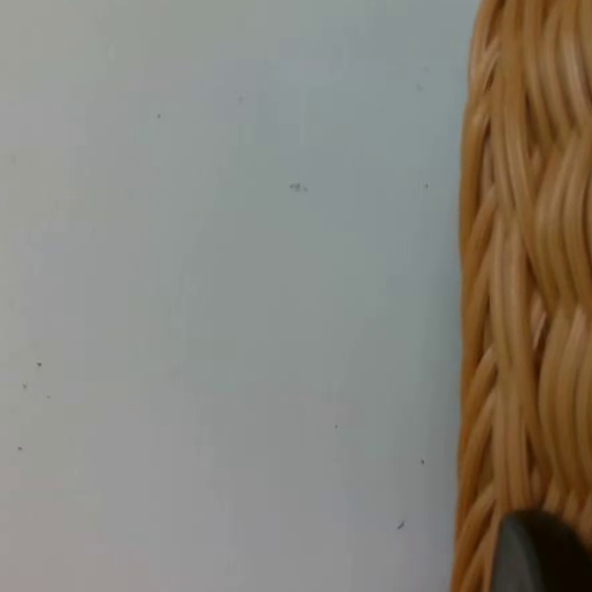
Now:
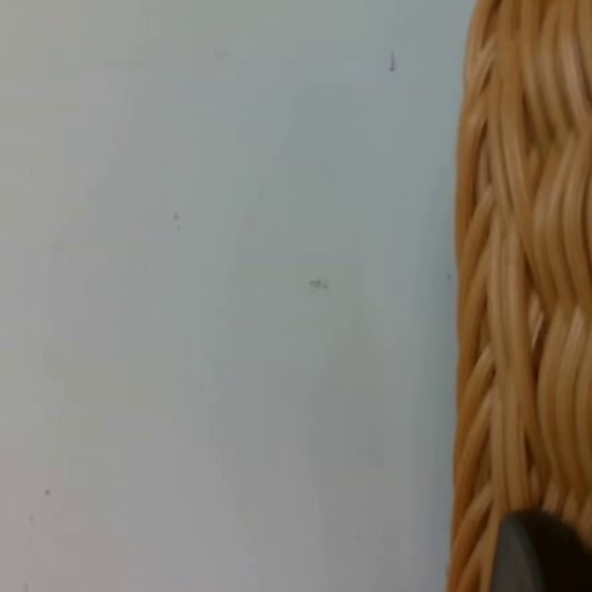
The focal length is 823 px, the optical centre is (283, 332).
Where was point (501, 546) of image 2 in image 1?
on the gripper
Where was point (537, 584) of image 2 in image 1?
on the gripper
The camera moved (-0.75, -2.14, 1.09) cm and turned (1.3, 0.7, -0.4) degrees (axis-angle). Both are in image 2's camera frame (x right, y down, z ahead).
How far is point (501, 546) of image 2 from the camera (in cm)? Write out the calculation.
Match in image 1: it moves with the camera, so can't triangulate
Depth by eye ≈ 11.6 cm
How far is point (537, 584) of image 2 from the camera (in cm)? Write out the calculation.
Match in image 1: it moves with the camera, so can't triangulate
Depth by eye ≈ 9.4 cm
